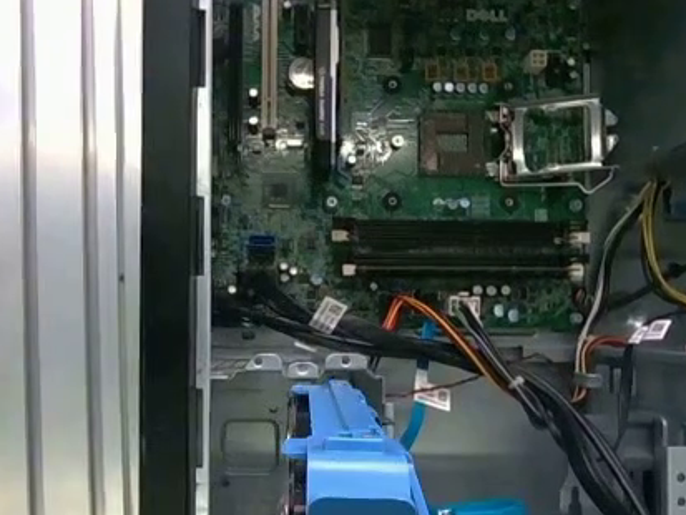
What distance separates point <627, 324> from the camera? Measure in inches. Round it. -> 18 inches
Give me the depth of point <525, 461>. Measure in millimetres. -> 439 millimetres
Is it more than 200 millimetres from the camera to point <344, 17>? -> yes
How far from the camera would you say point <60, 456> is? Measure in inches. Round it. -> 16 inches
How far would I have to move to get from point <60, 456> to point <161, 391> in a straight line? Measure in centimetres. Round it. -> 21 centimetres
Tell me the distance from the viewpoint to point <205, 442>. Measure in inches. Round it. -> 10 inches
